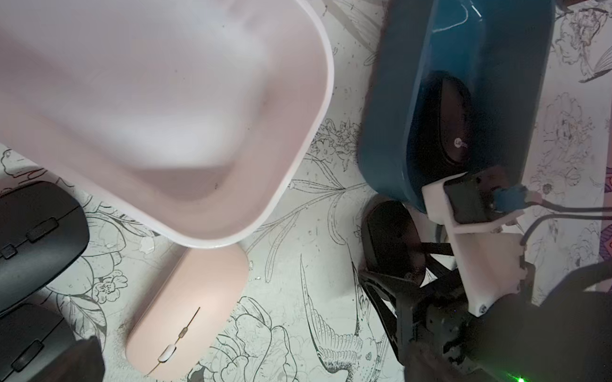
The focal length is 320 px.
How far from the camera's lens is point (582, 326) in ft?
0.571

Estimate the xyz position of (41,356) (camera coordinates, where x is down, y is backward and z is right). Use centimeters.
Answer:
(9.9, -17.9, -16.7)

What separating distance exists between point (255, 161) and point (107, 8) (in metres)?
0.143

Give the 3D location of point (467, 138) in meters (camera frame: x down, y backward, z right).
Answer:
(-0.051, -0.359, 0.161)

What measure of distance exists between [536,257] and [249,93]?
0.472 metres

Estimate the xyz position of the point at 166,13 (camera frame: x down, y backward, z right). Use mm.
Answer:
(-121, -214, -102)

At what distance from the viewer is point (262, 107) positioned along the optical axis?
26.1cm

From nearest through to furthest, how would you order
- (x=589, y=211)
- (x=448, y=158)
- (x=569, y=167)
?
(x=448, y=158) → (x=569, y=167) → (x=589, y=211)

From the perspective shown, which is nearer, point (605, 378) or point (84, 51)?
point (605, 378)

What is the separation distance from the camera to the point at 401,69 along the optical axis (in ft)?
0.936

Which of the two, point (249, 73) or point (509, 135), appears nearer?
point (249, 73)

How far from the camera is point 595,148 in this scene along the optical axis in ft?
1.875

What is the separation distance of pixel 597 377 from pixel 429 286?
119mm

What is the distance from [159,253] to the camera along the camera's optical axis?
229mm

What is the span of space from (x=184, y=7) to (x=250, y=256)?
0.191 meters

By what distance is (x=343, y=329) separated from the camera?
0.334 metres

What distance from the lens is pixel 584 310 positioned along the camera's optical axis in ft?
0.581

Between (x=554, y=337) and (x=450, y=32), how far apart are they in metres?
0.304

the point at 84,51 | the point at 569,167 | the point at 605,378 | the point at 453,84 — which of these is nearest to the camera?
the point at 605,378

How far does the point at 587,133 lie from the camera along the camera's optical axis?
55.5 centimetres

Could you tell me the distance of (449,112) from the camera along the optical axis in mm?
348

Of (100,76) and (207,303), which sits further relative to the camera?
(207,303)

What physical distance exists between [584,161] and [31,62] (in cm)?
70.1
